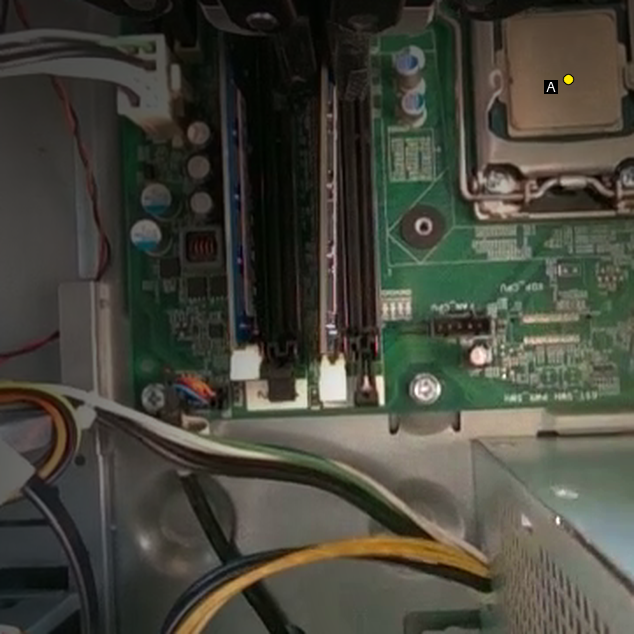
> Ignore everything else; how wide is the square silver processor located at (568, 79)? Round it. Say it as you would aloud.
three centimetres
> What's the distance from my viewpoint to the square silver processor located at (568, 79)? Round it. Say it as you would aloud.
eighteen centimetres
